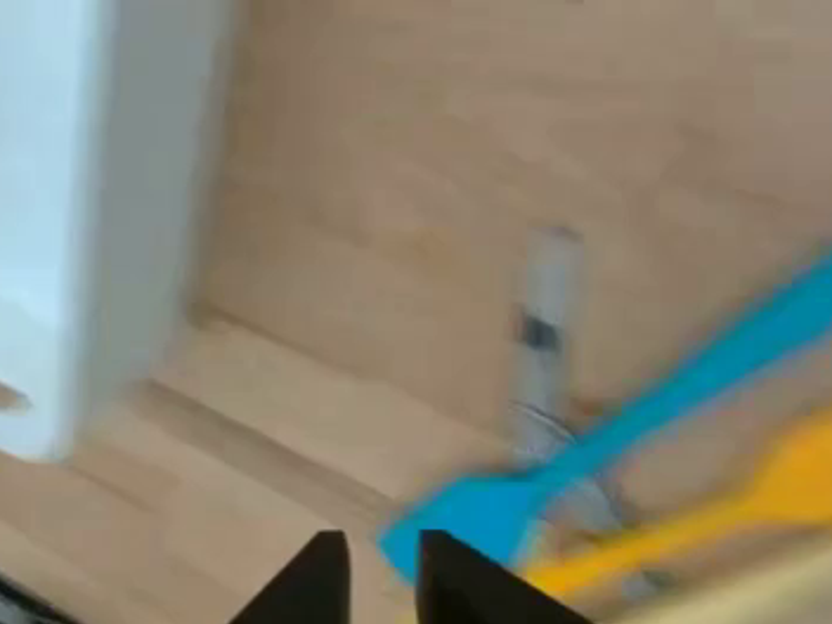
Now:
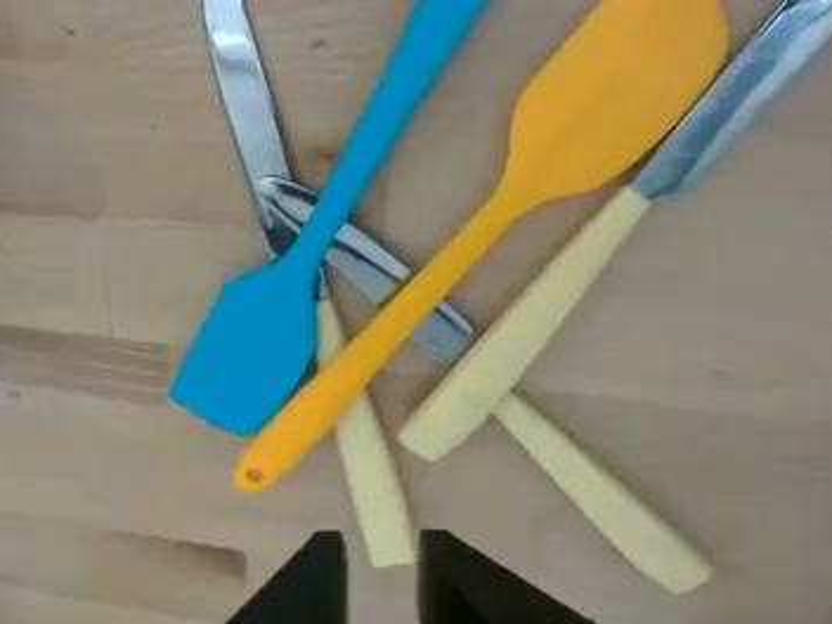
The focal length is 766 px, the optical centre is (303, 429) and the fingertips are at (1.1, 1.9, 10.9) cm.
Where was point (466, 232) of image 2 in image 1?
[693, 521]
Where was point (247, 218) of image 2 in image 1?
[500, 430]
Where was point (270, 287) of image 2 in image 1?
[500, 493]
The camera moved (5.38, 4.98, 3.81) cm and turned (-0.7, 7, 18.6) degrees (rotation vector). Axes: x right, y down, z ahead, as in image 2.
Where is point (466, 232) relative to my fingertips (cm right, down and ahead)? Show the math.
In image 1: (693, 521)
Lens distortion: small
Corrected for the turn = (693, 521) rotated by (0.7, -7, -18.6) degrees = (590, 399)
Parallax in y = 399 - 232 = 167 px
Pixels from centre = 399 - 429 = -30 px
Depth = (focal length * move down - pixels from centre * move ahead) / parallax = (766 * 4.98 - (-30) * 3.81) / 167 = (3814.68 - (-114.3)) / 167 = 3928.98 / 167 = 23.5 cm
Right of the camera = (x - centre x) * depth / focal length = (466 - 303) * 23.5 / 766 = 5.0 cm
Down from the camera = (y - centre y) * depth / focal length = (232 - 429) * 23.5 / 766 = -6.0 cm
Offset = (right, down, depth) - fingertips = (5.0, -6.0, 23.5) - (1.1, 1.9, 10.9) = (3.9, -7.9, 12.6) cm
If I closed now, would that point be between the fingertips? no
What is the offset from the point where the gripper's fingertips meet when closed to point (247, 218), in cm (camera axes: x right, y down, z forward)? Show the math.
In image 1: (500, 430)
Lens distortion: small
Corrected for the turn = (500, 430) rotated by (0.7, -7, -18.6) degrees = (393, 374)
Parallax in y = 374 - 218 = 156 px
Pixels from centre = 374 - 429 = -55 px
Depth = (focal length * move down - pixels from centre * move ahead) / parallax = (766 * 4.98 - (-55) * 3.81) / 156 = (3814.68 - (-209.55)) / 156 = 4024.23 / 156 = 25.8 cm
Right of the camera = (x - centre x) * depth / focal length = (247 - 303) * 25.8 / 766 = -1.9 cm
Down from the camera = (y - centre y) * depth / focal length = (218 - 429) * 25.8 / 766 = -7.1 cm
Offset = (right, down, depth) - fingertips = (-1.9, -7.1, 25.8) - (1.1, 1.9, 10.9) = (-3.0, -9.0, 14.9) cm
If I closed now, would that point be between the fingertips? no
